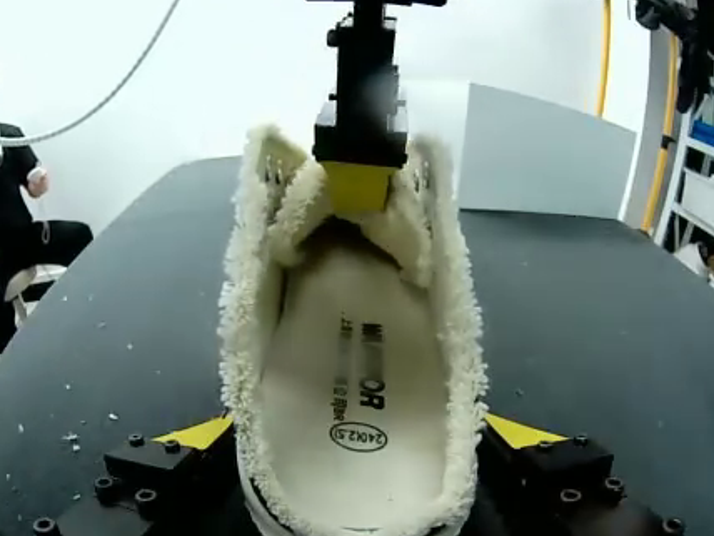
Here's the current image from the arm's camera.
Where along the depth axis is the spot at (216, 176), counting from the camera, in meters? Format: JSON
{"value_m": 0.49}
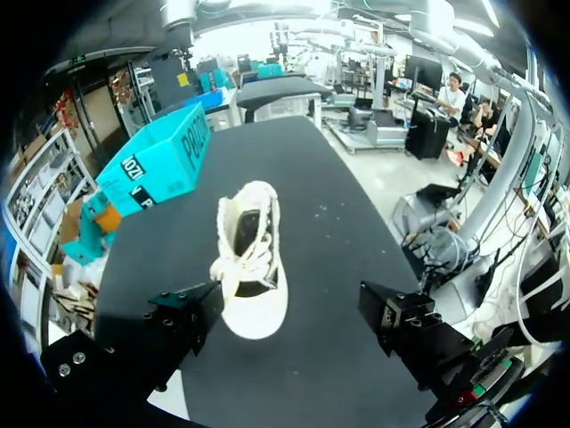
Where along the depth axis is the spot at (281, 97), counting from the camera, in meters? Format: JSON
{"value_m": 1.12}
